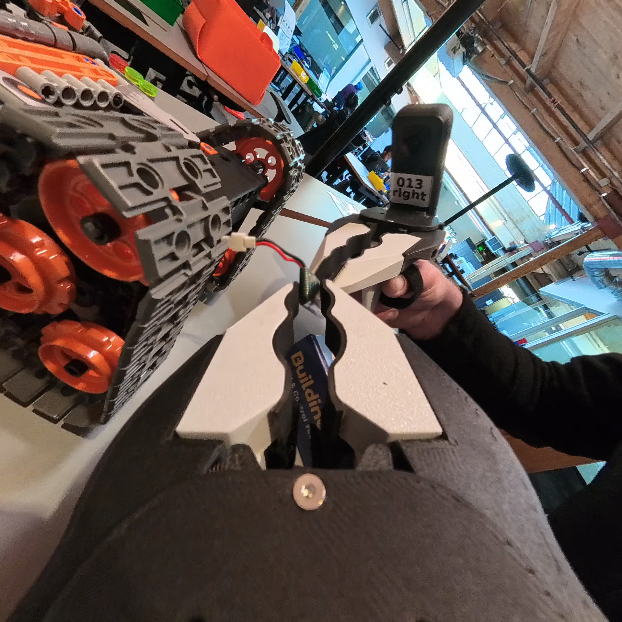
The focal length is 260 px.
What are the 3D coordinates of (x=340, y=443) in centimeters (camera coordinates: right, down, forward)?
(2.1, 9.6, 19.0)

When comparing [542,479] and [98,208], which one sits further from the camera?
[542,479]

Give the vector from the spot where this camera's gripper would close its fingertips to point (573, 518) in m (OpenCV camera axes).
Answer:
(0.257, 0.219, 0.104)

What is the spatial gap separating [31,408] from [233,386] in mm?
117

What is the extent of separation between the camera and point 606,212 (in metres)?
3.901

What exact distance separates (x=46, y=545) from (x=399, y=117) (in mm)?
320

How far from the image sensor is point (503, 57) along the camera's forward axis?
418.4 cm

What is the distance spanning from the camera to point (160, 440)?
0.062 metres

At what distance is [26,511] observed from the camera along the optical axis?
0.343ft

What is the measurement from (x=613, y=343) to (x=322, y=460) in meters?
6.195

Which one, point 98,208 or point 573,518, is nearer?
point 98,208

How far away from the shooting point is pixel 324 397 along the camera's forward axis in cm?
19.9

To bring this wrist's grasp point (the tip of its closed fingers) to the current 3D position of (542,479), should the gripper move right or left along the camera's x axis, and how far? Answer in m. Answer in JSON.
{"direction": "right", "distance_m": 1.364}

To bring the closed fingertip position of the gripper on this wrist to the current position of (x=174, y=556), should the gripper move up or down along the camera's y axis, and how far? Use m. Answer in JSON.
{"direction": "down", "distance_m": 0.055}

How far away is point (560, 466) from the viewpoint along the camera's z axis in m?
0.786

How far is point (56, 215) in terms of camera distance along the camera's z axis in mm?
68

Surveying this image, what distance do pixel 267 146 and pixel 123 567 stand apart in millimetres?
171

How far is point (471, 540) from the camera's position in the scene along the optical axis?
0.142 feet

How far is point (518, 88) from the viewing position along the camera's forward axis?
4.165 m

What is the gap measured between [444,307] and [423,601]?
0.289 m

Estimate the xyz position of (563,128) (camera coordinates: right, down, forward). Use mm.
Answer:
(3853, -2790, 3981)

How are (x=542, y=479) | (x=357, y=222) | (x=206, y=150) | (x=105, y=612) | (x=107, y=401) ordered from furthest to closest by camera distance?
(x=542, y=479)
(x=357, y=222)
(x=206, y=150)
(x=107, y=401)
(x=105, y=612)

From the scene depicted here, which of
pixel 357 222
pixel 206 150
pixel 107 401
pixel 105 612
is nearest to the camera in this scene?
pixel 105 612

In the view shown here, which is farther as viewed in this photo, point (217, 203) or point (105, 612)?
point (217, 203)

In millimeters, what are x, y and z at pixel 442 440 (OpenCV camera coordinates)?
(31, 31, 62)

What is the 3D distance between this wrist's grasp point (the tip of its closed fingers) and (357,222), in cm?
11.7

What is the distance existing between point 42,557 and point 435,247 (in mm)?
264
